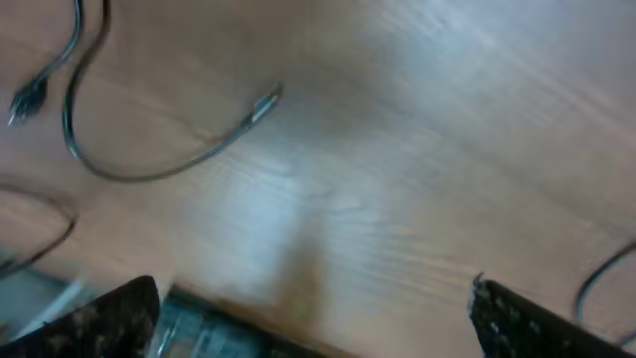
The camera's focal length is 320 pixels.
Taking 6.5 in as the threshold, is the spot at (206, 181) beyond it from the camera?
Yes

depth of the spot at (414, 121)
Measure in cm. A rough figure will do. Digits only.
25

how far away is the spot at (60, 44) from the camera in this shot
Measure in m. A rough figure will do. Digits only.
0.25

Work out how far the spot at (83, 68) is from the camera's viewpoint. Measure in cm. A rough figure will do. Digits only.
26

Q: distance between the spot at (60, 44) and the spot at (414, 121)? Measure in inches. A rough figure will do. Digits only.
11

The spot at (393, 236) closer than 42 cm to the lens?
Yes

